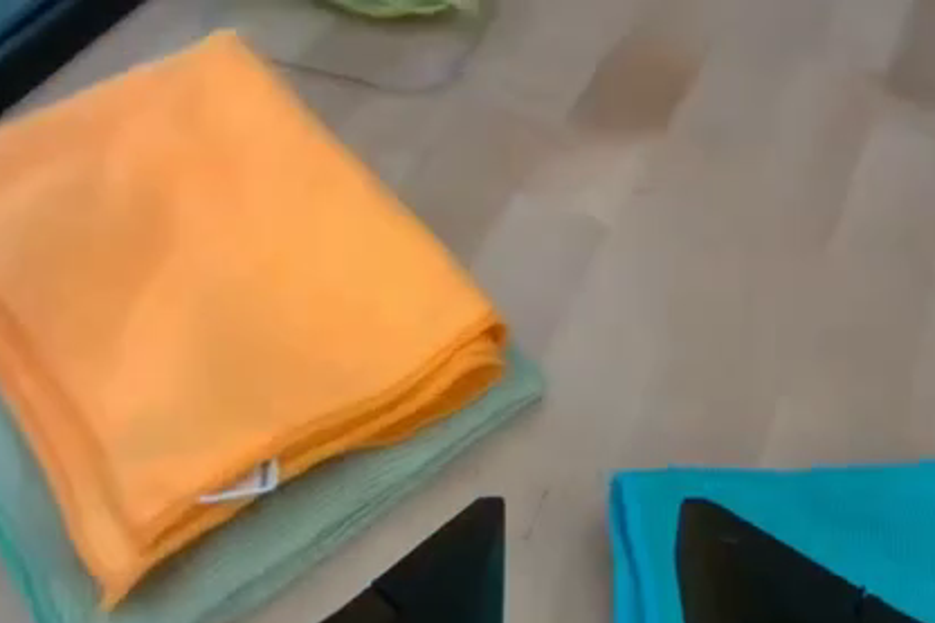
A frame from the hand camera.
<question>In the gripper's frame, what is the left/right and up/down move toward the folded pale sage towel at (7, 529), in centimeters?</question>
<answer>Move the gripper 17.9 centimeters to the left and 6.0 centimeters down.</answer>
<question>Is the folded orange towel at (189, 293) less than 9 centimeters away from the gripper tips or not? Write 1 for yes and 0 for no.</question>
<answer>0</answer>
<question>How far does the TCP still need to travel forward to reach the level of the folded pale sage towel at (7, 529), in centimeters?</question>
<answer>10.9 centimeters along the approach axis.</answer>
